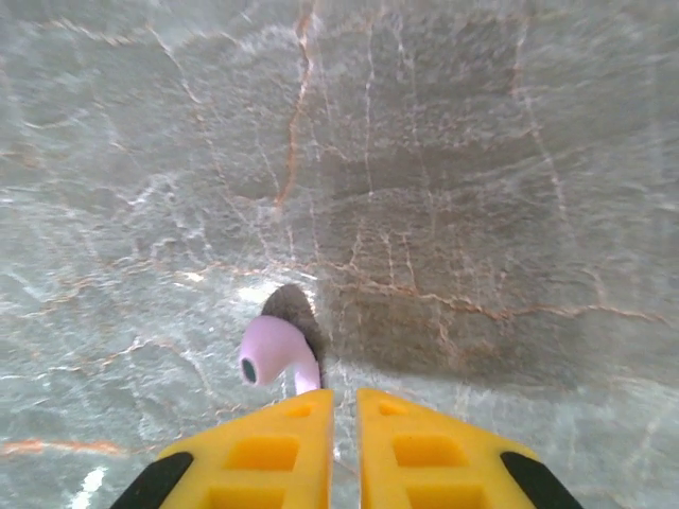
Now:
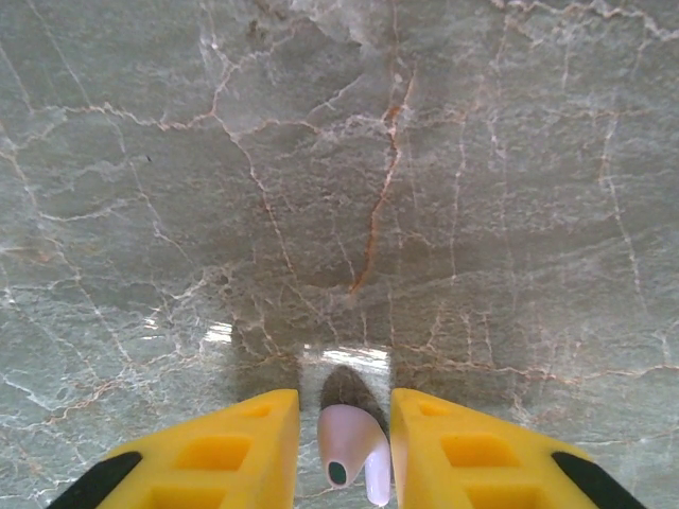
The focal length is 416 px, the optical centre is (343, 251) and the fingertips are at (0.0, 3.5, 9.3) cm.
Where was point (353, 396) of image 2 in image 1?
[285, 310]
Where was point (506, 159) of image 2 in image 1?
[414, 69]
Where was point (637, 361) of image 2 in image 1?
[568, 298]
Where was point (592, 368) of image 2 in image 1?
[520, 303]
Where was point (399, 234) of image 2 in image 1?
[316, 147]
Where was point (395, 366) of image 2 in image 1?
[321, 283]
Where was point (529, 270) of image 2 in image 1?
[446, 190]
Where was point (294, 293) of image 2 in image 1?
[227, 203]
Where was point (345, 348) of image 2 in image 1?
[275, 261]
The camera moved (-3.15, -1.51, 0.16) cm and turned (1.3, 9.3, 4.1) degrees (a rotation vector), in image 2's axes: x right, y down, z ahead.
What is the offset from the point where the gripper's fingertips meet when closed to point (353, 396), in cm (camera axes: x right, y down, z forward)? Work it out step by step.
Match in image 1: (285, 310)
Lens distortion: small
Without the rotation = (285, 310) rotated by (-1.3, -9.3, -4.1) degrees = (219, 329)
Shift in x = 219 - 353 = -134 px
Pixels from centre = 219 - 343 = -124 px
Depth = (focal length × move right - pixels from centre × move ahead) / shift = (416 × (-3.15) - (-124) × 0.16) / (-134) = (-1310.4 - (-19.84)) / (-134) = -1290.56 / (-134) = 9.6 cm
Right of the camera = (x - centre x) × depth / focal length = (353 - 343) × 9.6 / 416 = 0.2 cm
Down from the camera = (y - centre y) × depth / focal length = (396 - 251) × 9.6 / 416 = 3.3 cm
From the fingertips = (right, down, depth) - fingertips = (0.2, 3.3, 9.6) - (0.0, 3.5, 9.3) = (0.2, -0.2, 0.3) cm
Between the fingers? yes
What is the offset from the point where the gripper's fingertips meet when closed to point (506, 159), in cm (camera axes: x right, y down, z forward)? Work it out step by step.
Match in image 1: (414, 69)
Lens distortion: small
Without the rotation = (414, 69) rotated by (-1.3, -9.3, -4.1) degrees = (333, 80)
Shift in x = 333 - 506 = -173 px
Pixels from centre = 333 - 343 = -10 px
Depth = (focal length × move right - pixels from centre × move ahead) / shift = (416 × (-3.15) - (-10) × 0.16) / (-173) = (-1310.4 - (-1.6)) / (-173) = -1308.8 / (-173) = 7.6 cm
Right of the camera = (x - centre x) × depth / focal length = (506 - 343) × 7.6 / 416 = 3.0 cm
Down from the camera = (y - centre y) × depth / focal length = (159 - 251) × 7.6 / 416 = -1.7 cm
From the fingertips = (right, down, depth) - fingertips = (3.0, -1.7, 7.6) - (0.0, 3.5, 9.3) = (3.0, -5.2, -1.7) cm
Between the fingers? no
